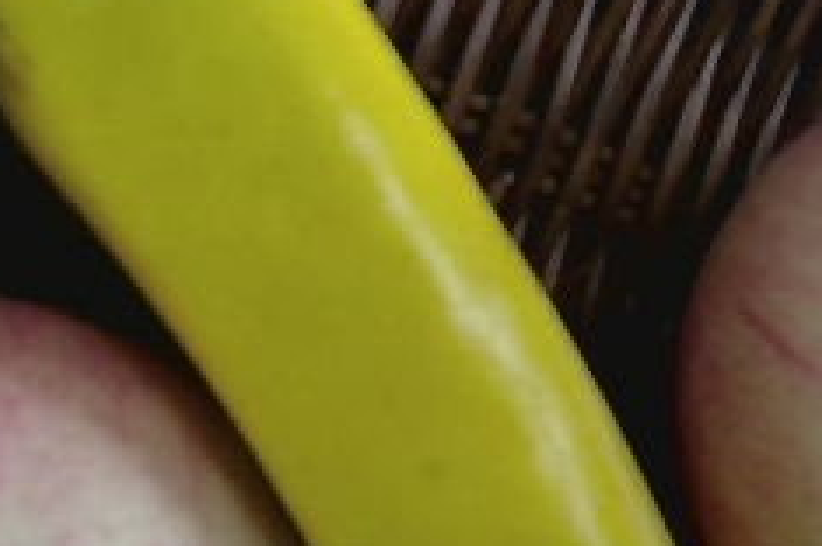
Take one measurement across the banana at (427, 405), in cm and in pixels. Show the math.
Physical size ~ 2.3 cm
Edges: (277, 486), (564, 333)
Size in pixels = sqrt((564 - 277)**2 + (486 - 333)**2) = 325 px
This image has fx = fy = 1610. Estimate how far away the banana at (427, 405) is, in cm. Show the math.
Depth = focal length * physical size / size in pixels = 1610 * 2.3 / 325 = 11.4 cm
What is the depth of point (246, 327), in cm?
11.4
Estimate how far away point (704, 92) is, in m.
0.19
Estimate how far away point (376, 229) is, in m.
0.11
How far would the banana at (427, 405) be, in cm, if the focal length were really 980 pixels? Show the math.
Depth = focal length * physical size / size in pixels = 980 * 2.3 / 325 = 6.9 cm
